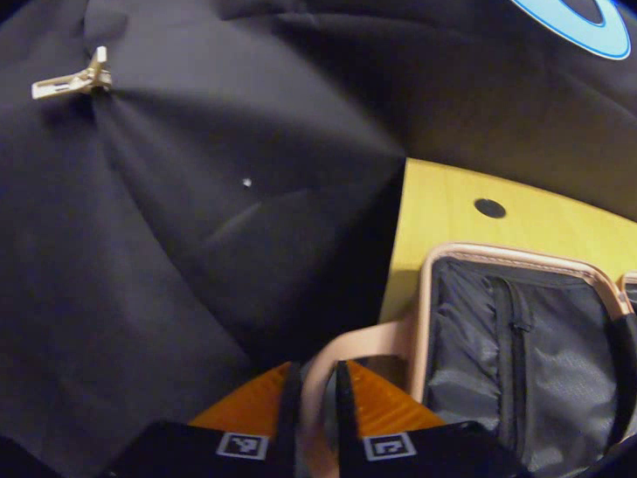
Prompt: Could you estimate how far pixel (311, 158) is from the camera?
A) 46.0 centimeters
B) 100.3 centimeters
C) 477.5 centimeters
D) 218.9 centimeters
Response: A)

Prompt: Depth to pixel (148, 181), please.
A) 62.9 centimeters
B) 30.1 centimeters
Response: B)

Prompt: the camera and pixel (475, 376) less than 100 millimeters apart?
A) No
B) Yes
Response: A)

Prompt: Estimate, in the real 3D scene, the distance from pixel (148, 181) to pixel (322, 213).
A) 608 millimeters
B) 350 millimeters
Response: B)

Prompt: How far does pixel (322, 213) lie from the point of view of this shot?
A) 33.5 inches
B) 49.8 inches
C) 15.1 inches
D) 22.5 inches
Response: D)

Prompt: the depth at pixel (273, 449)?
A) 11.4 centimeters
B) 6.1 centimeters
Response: B)

